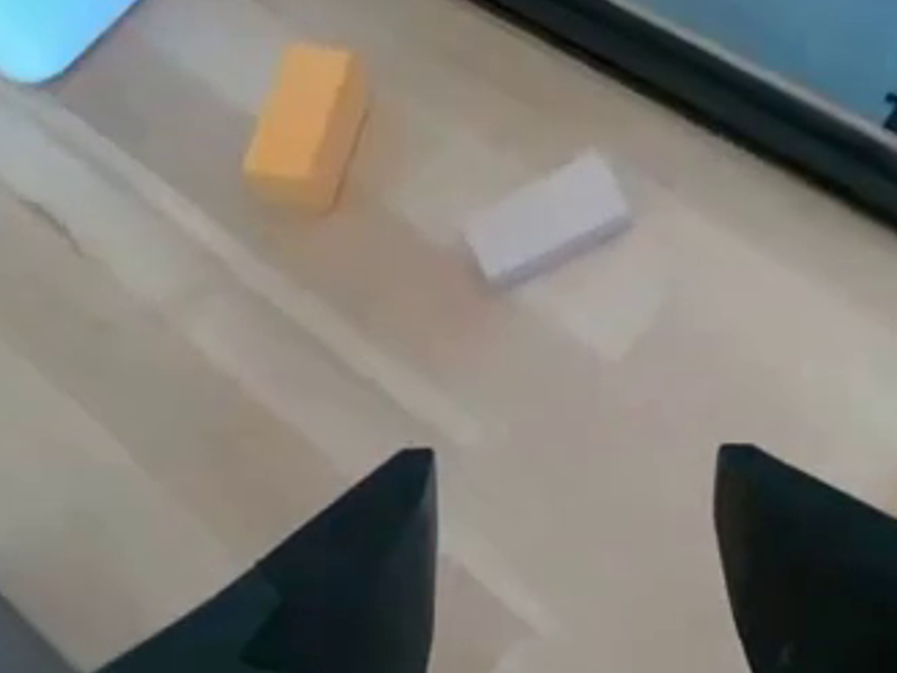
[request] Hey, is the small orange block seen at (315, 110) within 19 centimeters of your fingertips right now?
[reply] no
